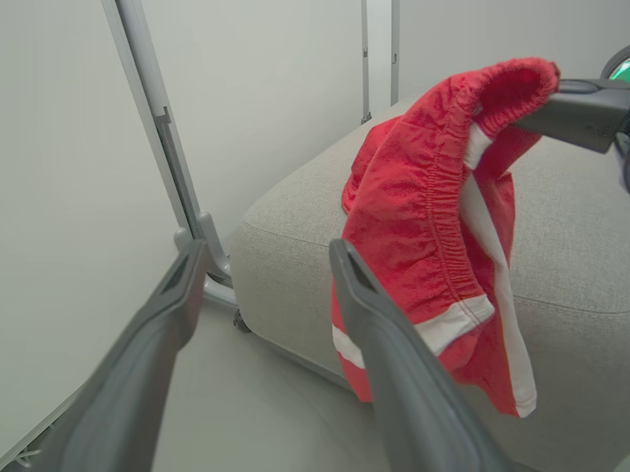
closer to camera: the spot at (435, 40) or the spot at (548, 439)? the spot at (548, 439)
Is the spot at (62, 68) nearer the camera than the spot at (351, 31), or is it the reverse? the spot at (62, 68)
Compared with the spot at (573, 398), is the spot at (189, 412) farther from the camera? True or false? true
Please report the distance between the lens and the spot at (308, 229). roughly 46.2 cm
need distance the spot at (548, 439) to the spot at (435, 40) roughly 135.3 cm
